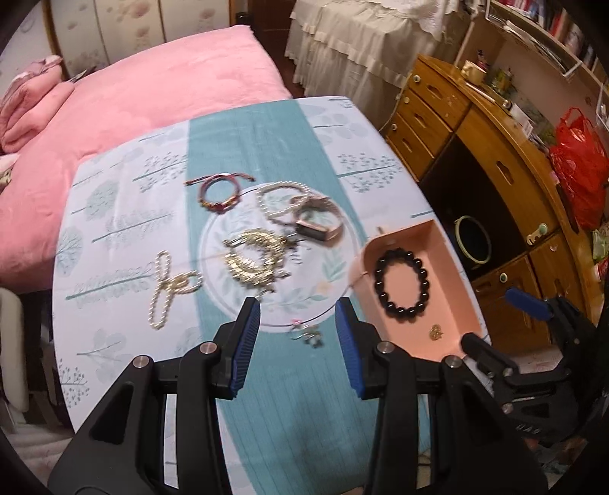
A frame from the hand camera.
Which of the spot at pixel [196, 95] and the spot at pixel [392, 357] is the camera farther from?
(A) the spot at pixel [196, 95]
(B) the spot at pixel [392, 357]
A
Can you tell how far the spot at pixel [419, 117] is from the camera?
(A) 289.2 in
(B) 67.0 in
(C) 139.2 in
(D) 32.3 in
D
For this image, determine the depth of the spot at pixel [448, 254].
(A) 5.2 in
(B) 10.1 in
B
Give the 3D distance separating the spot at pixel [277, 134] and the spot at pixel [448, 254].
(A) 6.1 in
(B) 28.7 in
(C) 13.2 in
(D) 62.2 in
C
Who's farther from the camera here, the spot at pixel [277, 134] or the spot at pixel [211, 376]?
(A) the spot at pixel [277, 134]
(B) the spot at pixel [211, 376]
A
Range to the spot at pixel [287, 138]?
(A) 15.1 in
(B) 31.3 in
A
